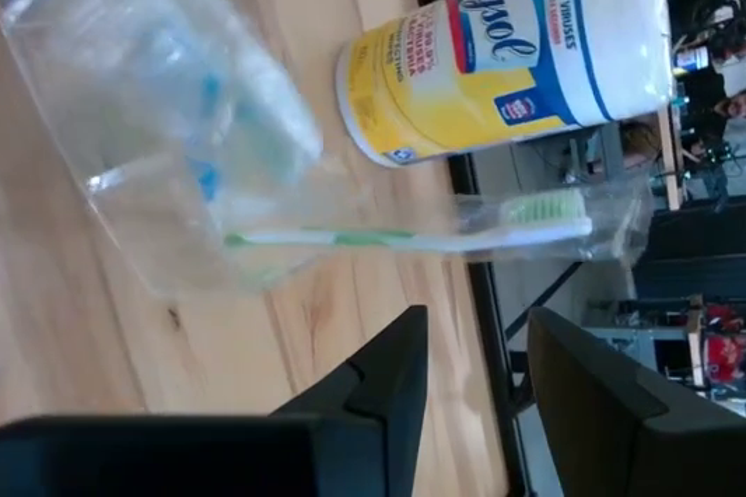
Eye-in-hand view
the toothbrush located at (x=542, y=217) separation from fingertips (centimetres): 6
